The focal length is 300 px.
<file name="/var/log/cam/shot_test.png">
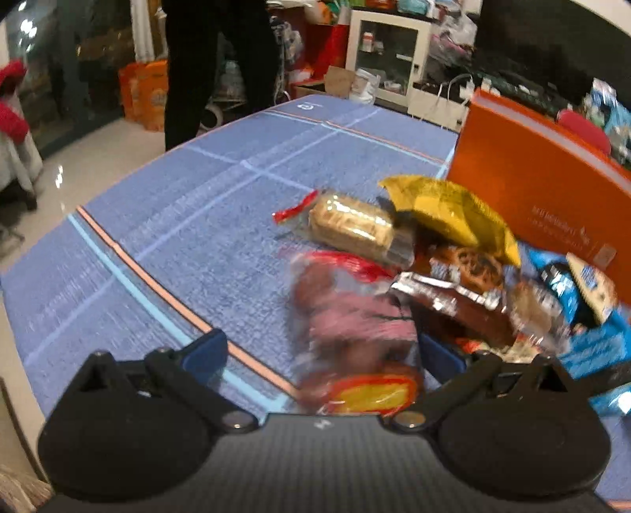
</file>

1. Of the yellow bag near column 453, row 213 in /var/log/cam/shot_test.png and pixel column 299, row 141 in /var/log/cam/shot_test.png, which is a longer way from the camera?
Pixel column 299, row 141 in /var/log/cam/shot_test.png.
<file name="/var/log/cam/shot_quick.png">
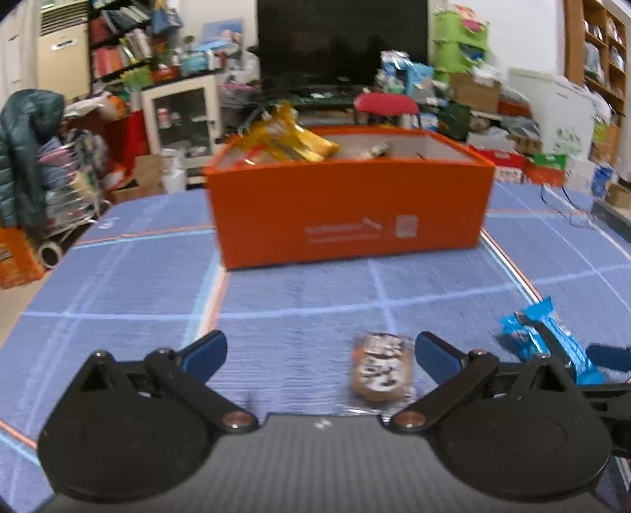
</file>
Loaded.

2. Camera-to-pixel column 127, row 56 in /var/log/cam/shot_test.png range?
131.8 cm.
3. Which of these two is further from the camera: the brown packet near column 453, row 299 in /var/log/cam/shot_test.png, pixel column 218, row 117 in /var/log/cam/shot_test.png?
Pixel column 218, row 117 in /var/log/cam/shot_test.png.
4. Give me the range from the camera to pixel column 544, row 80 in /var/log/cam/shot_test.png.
103.3 cm.
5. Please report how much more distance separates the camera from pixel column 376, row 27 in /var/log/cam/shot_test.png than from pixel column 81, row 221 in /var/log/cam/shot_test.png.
105.8 cm.
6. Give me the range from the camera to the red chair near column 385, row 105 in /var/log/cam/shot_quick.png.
117.3 cm.
